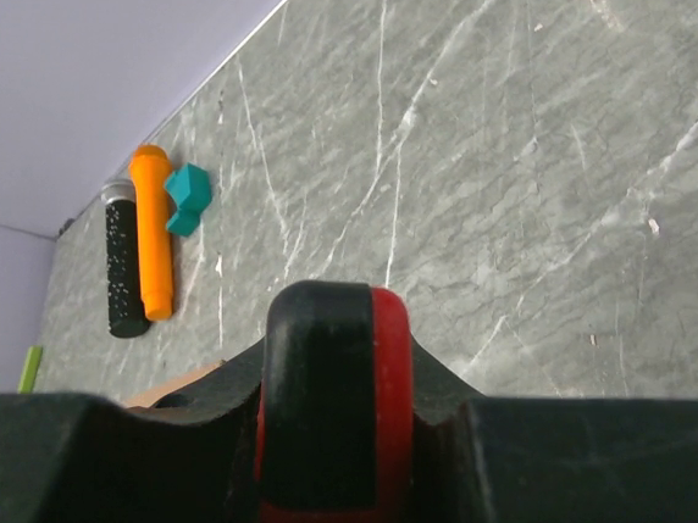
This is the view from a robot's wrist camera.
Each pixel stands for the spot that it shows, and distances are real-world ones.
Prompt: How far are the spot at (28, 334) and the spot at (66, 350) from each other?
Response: 8 inches

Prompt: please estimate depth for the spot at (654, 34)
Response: 10 inches

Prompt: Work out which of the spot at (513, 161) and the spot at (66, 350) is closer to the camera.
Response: the spot at (513, 161)

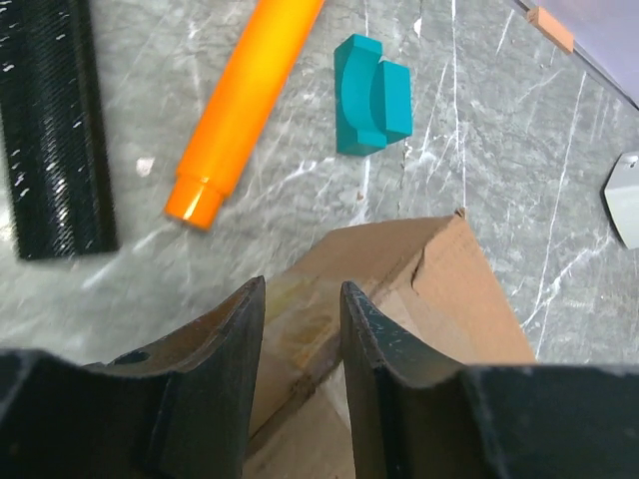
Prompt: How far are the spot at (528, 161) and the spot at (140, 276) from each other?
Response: 15 inches

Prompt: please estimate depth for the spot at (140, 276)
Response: 8 inches

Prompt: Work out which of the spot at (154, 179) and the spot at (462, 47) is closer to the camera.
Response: the spot at (154, 179)

